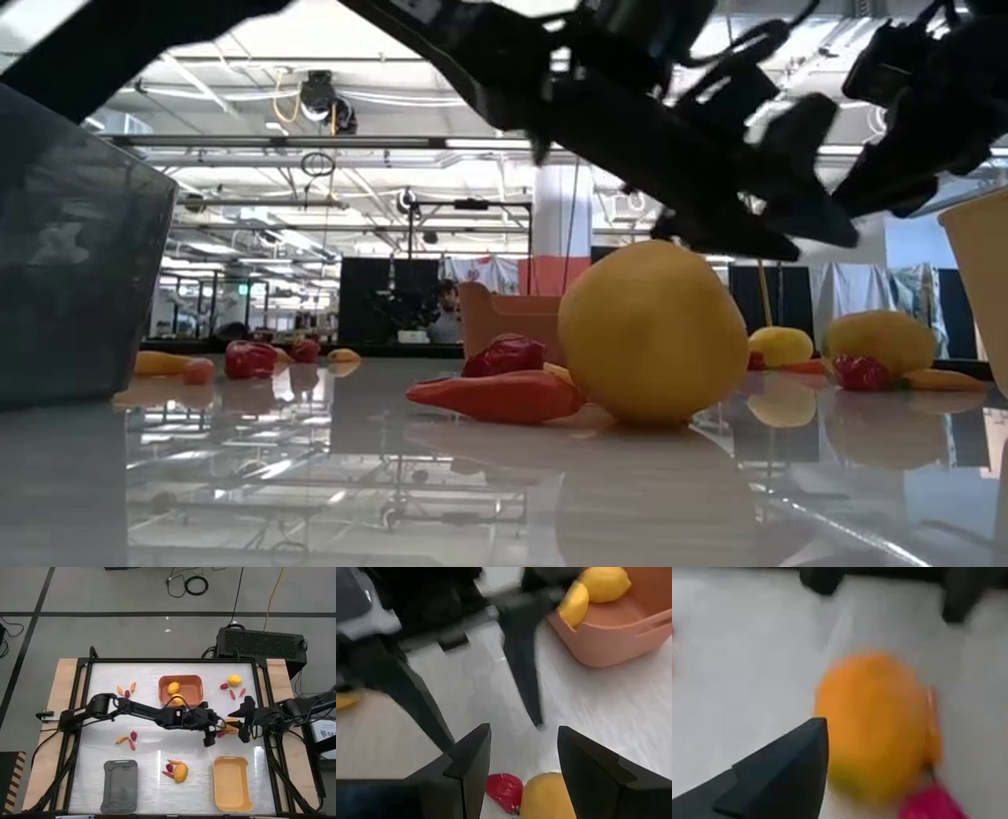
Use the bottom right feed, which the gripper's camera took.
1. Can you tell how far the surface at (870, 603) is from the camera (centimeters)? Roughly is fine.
28 cm
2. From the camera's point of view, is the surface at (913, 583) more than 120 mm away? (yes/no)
Yes
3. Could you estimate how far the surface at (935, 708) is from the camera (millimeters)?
218 mm
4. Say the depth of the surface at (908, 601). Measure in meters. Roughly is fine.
0.28 m
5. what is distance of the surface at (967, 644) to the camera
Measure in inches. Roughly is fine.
10 in
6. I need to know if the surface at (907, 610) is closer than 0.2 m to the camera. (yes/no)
No
